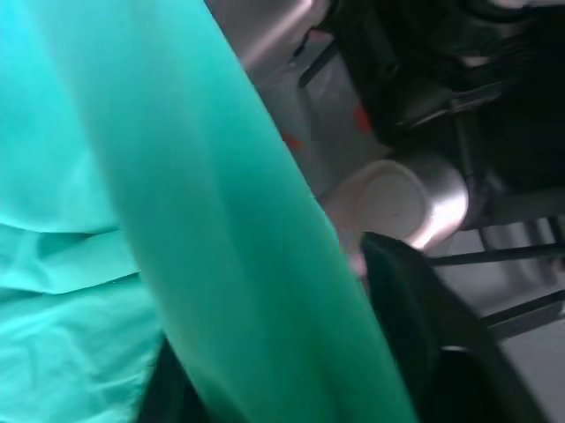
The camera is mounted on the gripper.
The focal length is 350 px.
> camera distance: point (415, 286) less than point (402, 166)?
yes
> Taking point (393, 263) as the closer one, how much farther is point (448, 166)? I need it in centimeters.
21.9 cm
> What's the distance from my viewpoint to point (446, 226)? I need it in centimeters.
29.0 cm
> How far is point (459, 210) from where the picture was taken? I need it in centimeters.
29.4 cm
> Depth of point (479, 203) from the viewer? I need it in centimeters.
30.9 cm
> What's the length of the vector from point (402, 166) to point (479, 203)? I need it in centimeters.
8.2 cm
